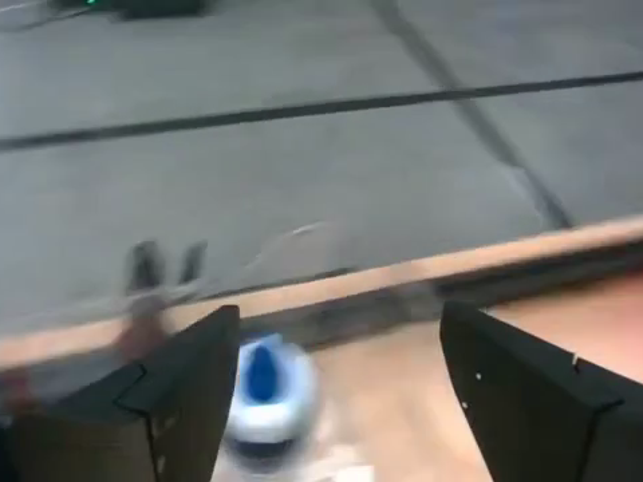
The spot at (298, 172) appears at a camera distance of 1679 millimetres.
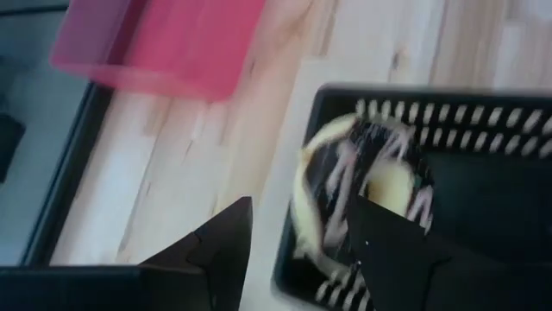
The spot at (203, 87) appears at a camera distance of 220 millimetres.
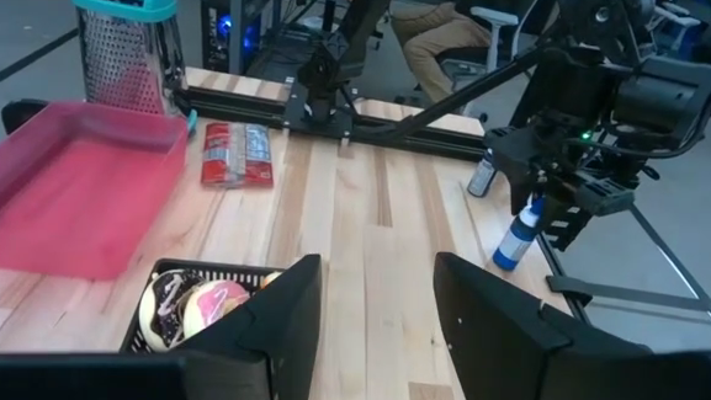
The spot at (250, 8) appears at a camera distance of 2327 millimetres.
